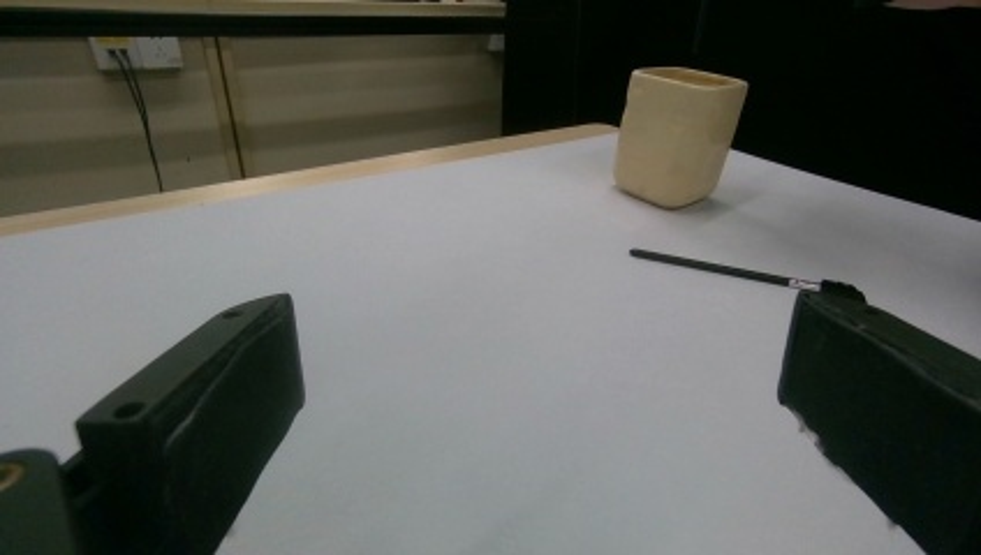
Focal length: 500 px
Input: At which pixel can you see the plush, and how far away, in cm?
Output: This photo doesn't show any plush.
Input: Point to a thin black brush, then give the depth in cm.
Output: x=729, y=269, 37.0 cm
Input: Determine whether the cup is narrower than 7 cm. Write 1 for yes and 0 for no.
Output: 0
